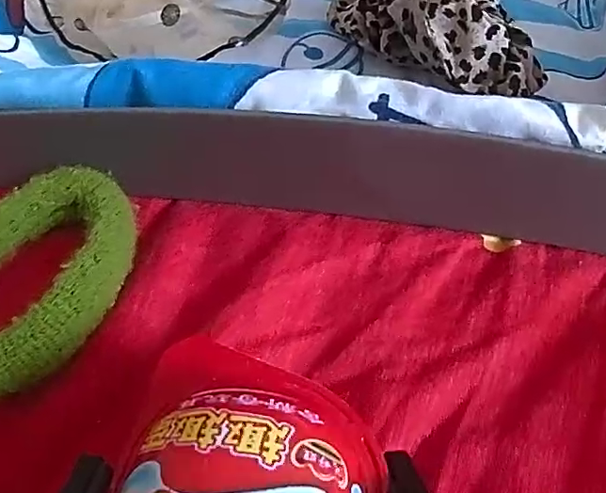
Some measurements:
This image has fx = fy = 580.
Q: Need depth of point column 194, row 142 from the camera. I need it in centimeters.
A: 16.6 centimeters
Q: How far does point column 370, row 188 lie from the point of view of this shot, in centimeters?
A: 16.5 centimeters
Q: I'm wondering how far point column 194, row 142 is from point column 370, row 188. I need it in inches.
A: 2.1 inches
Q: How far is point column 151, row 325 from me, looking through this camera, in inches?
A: 6.1 inches
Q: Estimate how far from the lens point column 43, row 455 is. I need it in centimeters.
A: 13.0 centimeters
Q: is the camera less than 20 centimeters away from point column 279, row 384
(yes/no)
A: Yes
